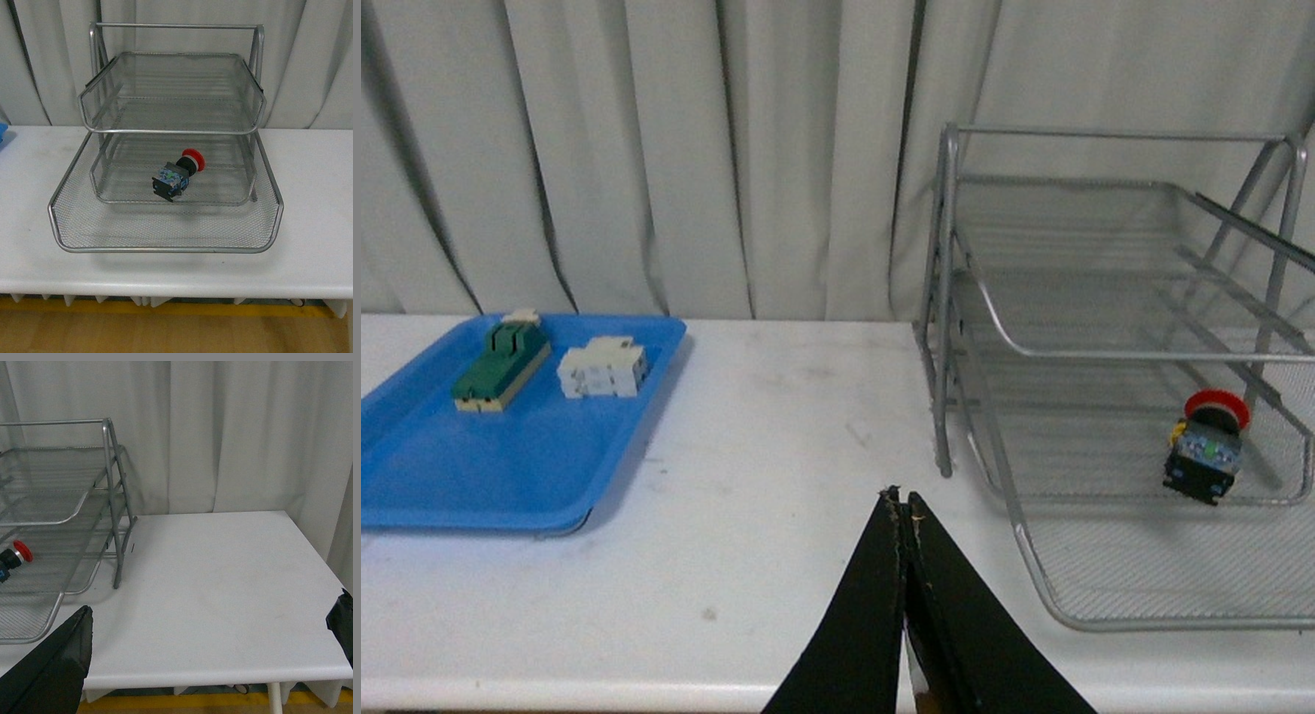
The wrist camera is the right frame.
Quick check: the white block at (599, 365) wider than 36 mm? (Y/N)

Y

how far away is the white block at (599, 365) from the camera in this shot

about 0.593 m

